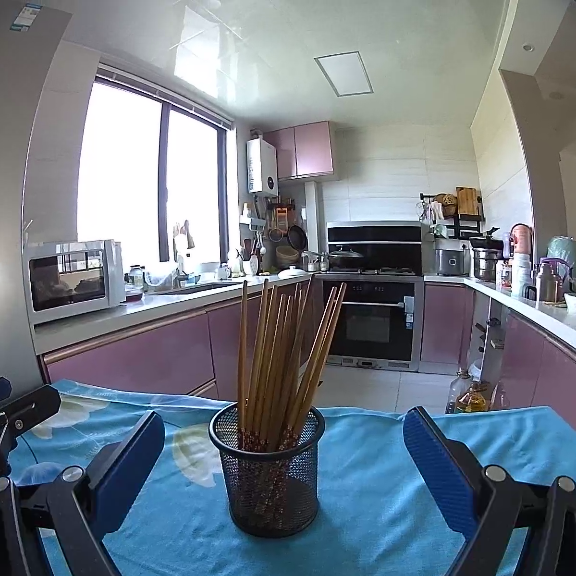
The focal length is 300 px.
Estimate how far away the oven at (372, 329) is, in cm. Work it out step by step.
Real span ~ 77.5 cm
Edges: (372, 367), (374, 274)
Span in pixels = sqrt((374 - 372)**2 + (367 - 274)**2) = 93 px
Depth = focal length * real span / span in pixels = 300 * 77.5 / 93 = 250.0 cm
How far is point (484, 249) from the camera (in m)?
1.60
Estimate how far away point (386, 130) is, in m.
2.31
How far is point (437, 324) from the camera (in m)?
2.10
